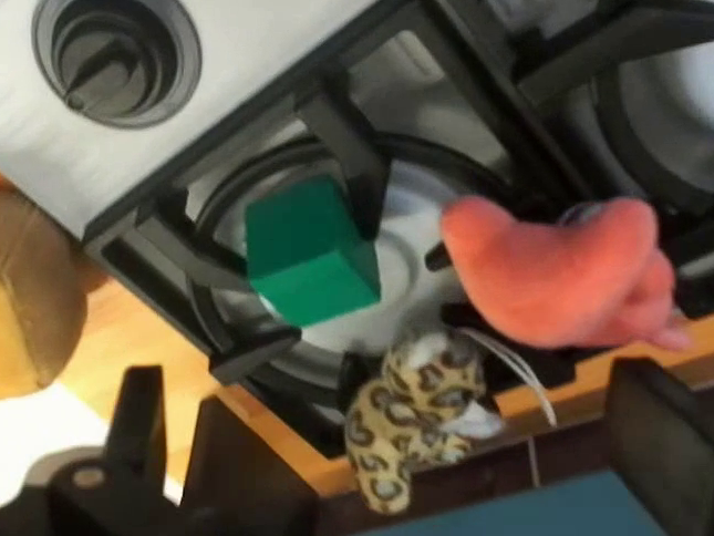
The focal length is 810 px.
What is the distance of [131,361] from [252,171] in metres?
0.133

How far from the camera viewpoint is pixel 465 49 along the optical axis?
217mm

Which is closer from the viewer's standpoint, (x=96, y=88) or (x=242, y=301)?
(x=96, y=88)

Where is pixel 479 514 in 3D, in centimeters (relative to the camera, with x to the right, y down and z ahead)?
(4.6, 9.3, 31.1)

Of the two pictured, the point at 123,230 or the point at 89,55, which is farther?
the point at 123,230

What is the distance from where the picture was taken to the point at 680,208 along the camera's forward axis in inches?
9.14

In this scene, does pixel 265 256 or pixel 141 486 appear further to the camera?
pixel 265 256

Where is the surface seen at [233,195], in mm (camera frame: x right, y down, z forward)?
(-38, -22, 244)

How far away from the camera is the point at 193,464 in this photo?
0.324m

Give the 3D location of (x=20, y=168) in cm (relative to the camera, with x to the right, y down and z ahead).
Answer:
(-11.0, -3.3, 25.7)

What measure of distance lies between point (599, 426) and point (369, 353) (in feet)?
0.337

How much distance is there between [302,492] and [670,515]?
0.248m

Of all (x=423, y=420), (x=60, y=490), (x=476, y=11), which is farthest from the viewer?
(x=423, y=420)

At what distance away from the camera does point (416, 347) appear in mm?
248

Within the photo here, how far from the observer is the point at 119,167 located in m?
0.255

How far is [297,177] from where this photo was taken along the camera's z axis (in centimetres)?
24.3

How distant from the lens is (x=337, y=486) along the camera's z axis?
376mm

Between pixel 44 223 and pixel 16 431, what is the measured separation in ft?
3.699

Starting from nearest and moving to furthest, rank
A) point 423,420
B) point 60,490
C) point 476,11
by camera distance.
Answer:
point 60,490
point 476,11
point 423,420

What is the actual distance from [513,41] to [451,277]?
76mm

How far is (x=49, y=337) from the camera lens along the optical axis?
10.44 inches

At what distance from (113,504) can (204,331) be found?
18.4cm

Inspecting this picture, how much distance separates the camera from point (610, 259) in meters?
0.203
